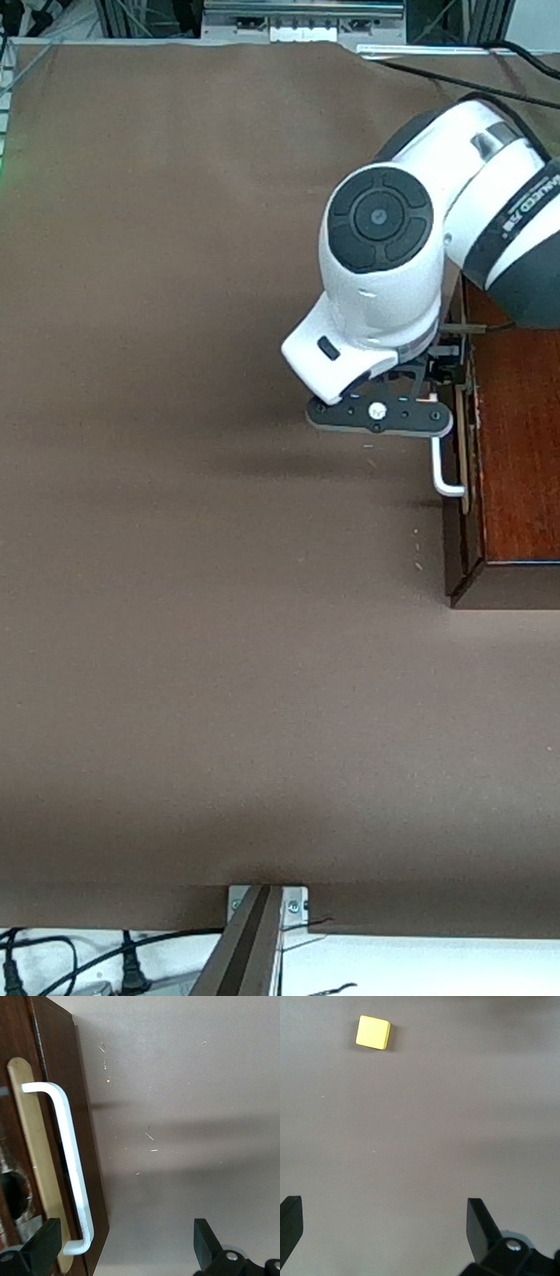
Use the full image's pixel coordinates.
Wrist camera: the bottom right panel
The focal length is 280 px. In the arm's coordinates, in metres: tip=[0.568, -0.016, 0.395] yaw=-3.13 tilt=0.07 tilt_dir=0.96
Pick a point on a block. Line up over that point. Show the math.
Block: at (373, 1031)
Where the gripper would land: (406, 1098)
Offset right in the image ≈ -0.055 m
Offset up in the image ≈ 0.127 m
Image right, in the arm's axes = (cos(yaw), sin(yaw)) = (cos(-3.13), sin(-3.13)) = (-1.000, -0.012)
Image up, in the arm's axes = (-sin(yaw), cos(yaw)) = (0.012, -1.000)
Move = offset right × image right + offset up × image up = -0.055 × (-1.000, -0.012) + 0.127 × (0.012, -1.000) = (0.057, -0.126) m
New position = tip + move = (0.568, -0.016) + (0.057, -0.126) = (0.625, -0.142) m
Distance to move = √(0.057² + (-0.126)²) = 0.138 m
Lined up already (within 0.02 m)? 0.138 ≥ 0.02, so no
